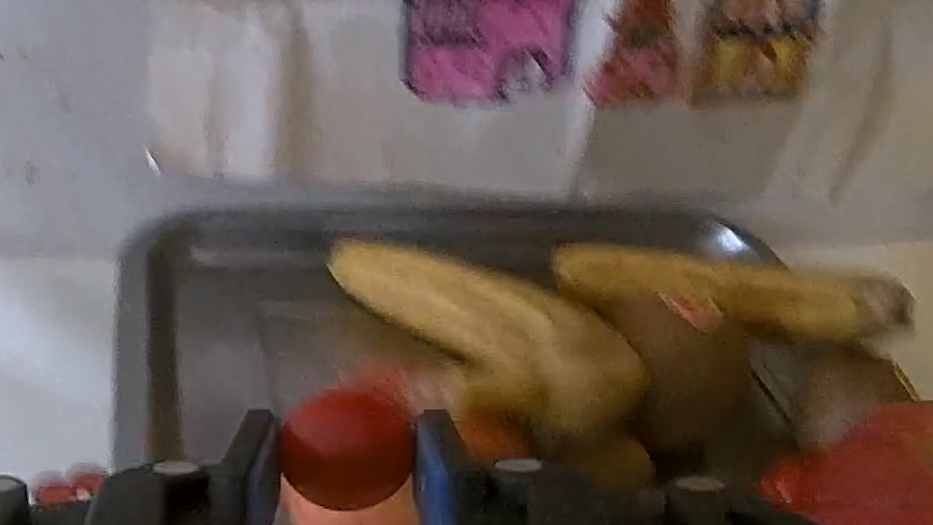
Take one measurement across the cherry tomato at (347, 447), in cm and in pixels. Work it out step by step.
Actual size ≈ 2.3 cm
Opposite edges: (347, 385), (347, 509)
Size in pixels = 509 - 385 = 124 px
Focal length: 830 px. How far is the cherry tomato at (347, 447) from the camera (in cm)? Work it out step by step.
Depth = focal length * actual size / size in pixels = 830 * 2.3 / 124 = 15.4 cm
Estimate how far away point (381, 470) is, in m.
0.14
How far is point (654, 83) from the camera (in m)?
0.35
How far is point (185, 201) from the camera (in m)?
0.35
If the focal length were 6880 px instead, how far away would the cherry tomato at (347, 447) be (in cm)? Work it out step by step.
Depth = focal length * actual size / size in pixels = 6880 * 2.3 / 124 = 127.6 cm
